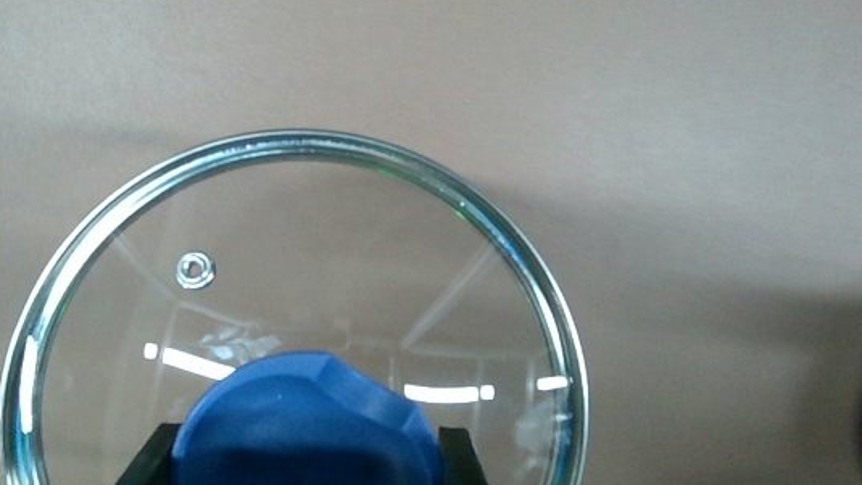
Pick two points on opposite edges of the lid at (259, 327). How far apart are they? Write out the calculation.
Actual size ≈ 16.4 cm
Edge pixels: (16, 329), (572, 326)
Apparent size = √((572 − 16)² + (329 − 326)²) = 556 px
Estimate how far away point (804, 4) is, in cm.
32.3
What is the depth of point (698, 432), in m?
0.35
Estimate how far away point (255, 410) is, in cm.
13.2
